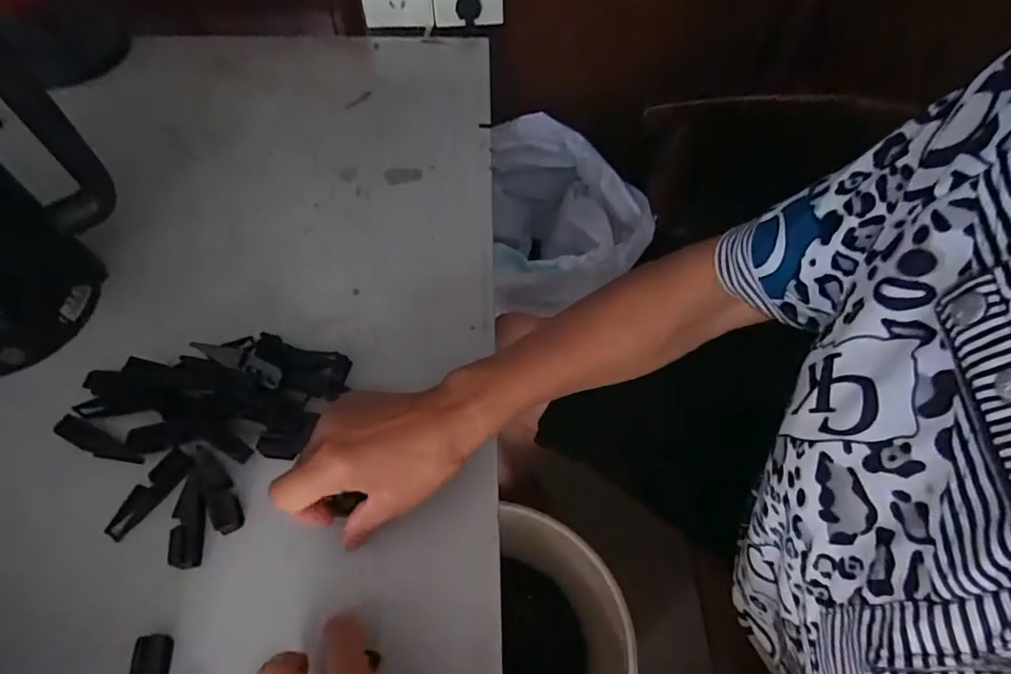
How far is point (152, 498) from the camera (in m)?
0.343
